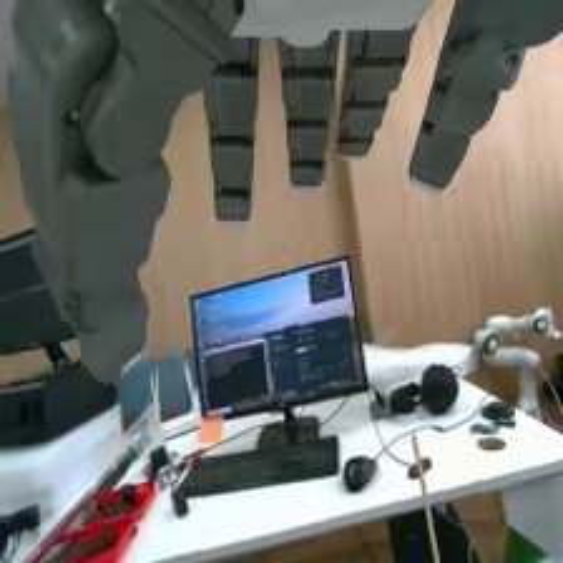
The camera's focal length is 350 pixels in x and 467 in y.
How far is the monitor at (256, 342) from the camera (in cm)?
111.7
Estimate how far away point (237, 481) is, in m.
0.878
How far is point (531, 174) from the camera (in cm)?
262.1
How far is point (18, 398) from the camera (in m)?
1.045
